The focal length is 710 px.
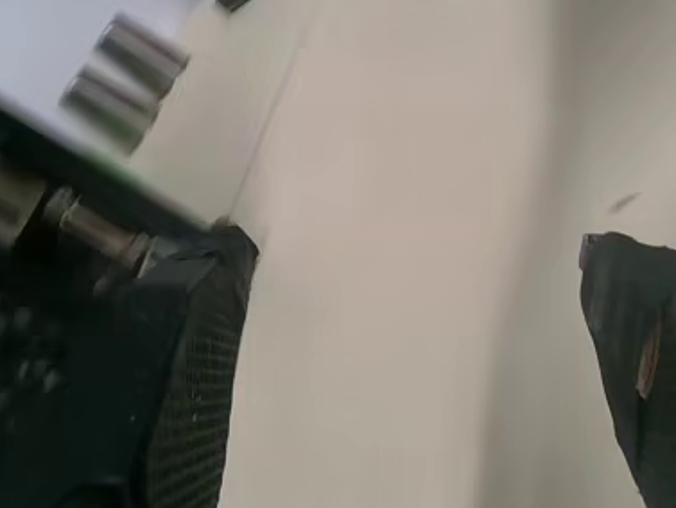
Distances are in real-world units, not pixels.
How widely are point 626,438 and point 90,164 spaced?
0.215 m

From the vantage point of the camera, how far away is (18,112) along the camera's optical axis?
246 millimetres

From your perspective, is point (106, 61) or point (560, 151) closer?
point (560, 151)

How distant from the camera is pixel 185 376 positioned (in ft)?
0.228

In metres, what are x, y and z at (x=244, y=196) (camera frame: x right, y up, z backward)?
(-0.045, 0.028, -0.346)

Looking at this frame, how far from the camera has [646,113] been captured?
159 millimetres

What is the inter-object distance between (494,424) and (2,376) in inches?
5.49

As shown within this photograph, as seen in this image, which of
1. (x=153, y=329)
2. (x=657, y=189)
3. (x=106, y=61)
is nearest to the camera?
(x=153, y=329)

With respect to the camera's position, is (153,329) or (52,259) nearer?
(153,329)

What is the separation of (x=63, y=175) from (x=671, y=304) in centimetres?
22.0

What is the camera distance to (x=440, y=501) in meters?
0.149

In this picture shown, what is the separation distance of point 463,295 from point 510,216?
0.077ft

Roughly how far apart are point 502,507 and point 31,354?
145mm

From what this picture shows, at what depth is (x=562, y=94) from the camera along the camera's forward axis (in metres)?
0.187

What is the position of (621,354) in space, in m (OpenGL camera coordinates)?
(0.036, -0.013, -0.089)

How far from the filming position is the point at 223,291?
3.41 inches

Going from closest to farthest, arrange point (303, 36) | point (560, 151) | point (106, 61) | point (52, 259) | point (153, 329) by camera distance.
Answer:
point (153, 329) < point (560, 151) < point (52, 259) < point (303, 36) < point (106, 61)

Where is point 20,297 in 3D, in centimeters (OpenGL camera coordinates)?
(-9.6, -1.3, -21.9)

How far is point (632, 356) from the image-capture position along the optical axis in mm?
85

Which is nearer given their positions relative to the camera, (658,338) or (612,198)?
(658,338)

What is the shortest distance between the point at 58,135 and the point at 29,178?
2.2cm

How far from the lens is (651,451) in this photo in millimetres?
80

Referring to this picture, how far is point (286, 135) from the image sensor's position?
34.8 cm
